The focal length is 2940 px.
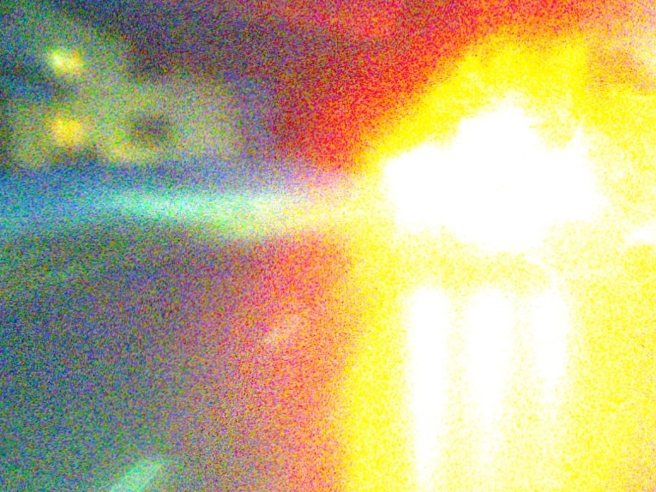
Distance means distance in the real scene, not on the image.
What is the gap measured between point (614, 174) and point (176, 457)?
57.7 ft

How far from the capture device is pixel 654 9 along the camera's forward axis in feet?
102

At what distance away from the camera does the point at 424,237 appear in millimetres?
32539

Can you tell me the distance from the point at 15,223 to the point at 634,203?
653cm

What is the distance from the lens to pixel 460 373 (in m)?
32.2

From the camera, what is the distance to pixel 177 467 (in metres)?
13.8

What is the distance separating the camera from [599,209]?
3239cm

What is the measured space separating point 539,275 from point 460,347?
3.91 ft

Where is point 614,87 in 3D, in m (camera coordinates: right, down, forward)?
(3.04, -1.67, 31.07)

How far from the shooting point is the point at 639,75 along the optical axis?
102ft

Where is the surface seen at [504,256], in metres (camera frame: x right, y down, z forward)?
(1.94, 0.12, 32.36)

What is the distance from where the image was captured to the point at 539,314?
32.3 m

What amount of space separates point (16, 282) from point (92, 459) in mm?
15700

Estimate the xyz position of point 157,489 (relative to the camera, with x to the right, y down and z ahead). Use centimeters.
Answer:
(-74, 106, 1295)

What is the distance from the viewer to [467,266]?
106 ft

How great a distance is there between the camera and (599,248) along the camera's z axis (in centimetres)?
3228

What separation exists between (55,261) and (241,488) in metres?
19.6
